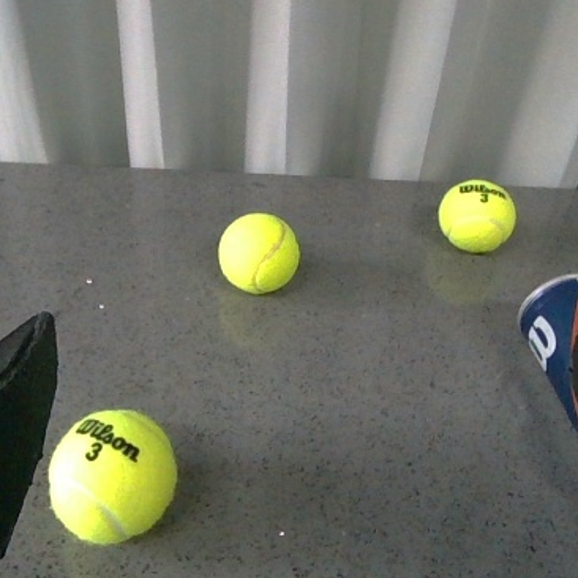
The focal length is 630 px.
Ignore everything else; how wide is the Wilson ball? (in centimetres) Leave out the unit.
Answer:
6.7
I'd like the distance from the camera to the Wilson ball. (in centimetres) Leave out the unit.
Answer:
31.4
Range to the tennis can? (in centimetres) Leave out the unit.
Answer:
39.0
